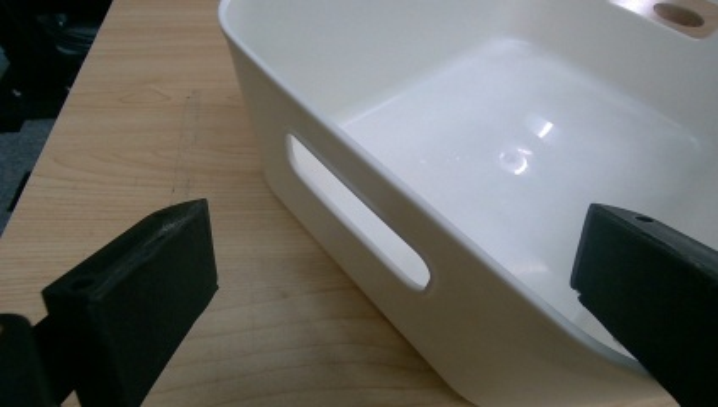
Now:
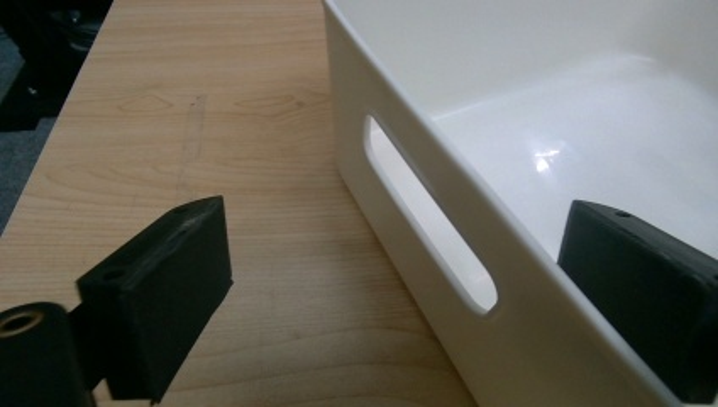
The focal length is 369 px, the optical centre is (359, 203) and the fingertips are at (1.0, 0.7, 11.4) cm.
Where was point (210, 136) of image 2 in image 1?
[205, 126]
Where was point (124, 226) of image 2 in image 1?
[127, 203]
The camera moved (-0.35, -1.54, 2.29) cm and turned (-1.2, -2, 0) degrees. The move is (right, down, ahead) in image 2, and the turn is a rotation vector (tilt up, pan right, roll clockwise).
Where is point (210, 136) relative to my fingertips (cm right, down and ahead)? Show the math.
In image 1: (205, 126)
Lens distortion: small
Corrected for the turn = (205, 126) rotated by (1.2, 2, 0) degrees = (219, 119)
Shift in y = 119 - 136 = -17 px
Pixels from centre = 119 - 203 = -84 px
Depth = (focal length * move down - pixels from centre * move ahead) / shift = (369 * (-1.54) - (-84) * 2.29) / (-17) = (-568.26 - (-192.36)) / (-17) = -375.9 / (-17) = 22.1 cm
Right of the camera = (x - centre x) * depth / focal length = (210 - 359) * 22.1 / 369 = -8.9 cm
Down from the camera = (y - centre y) * depth / focal length = (136 - 203) * 22.1 / 369 = -4.0 cm
Offset = (right, down, depth) - fingertips = (-8.9, -4.0, 22.1) - (1.0, 0.7, 11.4) = (-9.9, -4.7, 10.7) cm
If I closed now, would that point be between the fingertips? no
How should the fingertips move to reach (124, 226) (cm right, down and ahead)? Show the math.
In image 1: (127, 203)
Lens distortion: small
Corrected for the turn = (127, 203) rotated by (1.2, 2, 0) degrees = (145, 195)
Shift in y = 195 - 226 = -31 px
Pixels from centre = 195 - 203 = -8 px
Depth = (focal length * move down - pixels from centre * move ahead) / shift = (369 * (-1.54) - (-8) * 2.29) / (-31) = (-568.26 - (-18.32)) / (-31) = -549.94 / (-31) = 17.7 cm
Right of the camera = (x - centre x) * depth / focal length = (124 - 359) * 17.7 / 369 = -11.3 cm
Down from the camera = (y - centre y) * depth / focal length = (226 - 203) * 17.7 / 369 = 1.1 cm
Offset = (right, down, depth) - fingertips = (-11.3, 1.1, 17.7) - (1.0, 0.7, 11.4) = (-12.3, 0.4, 6.3) cm
If I closed now, would that point be between the fingertips? no
